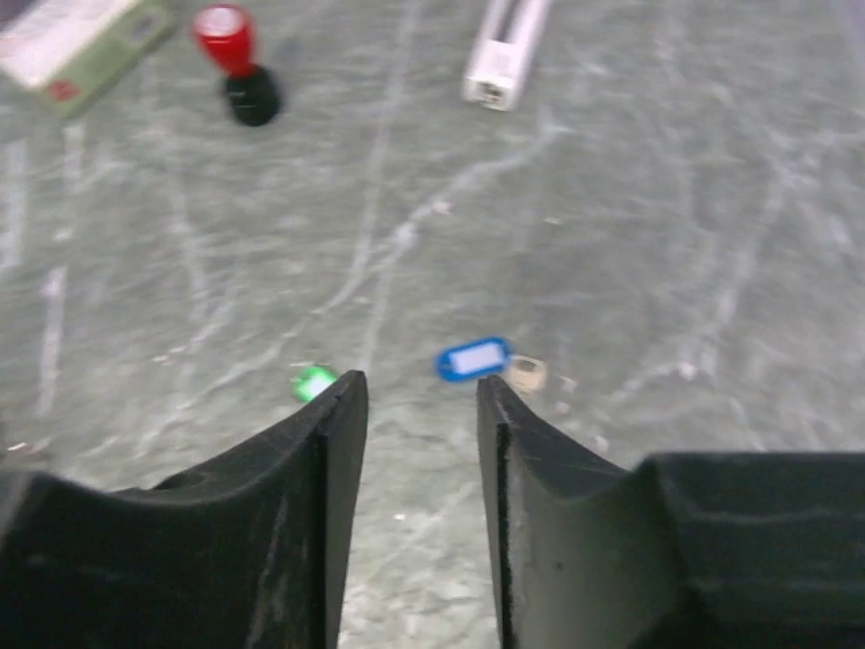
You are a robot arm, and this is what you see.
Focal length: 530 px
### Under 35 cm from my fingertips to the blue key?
Yes

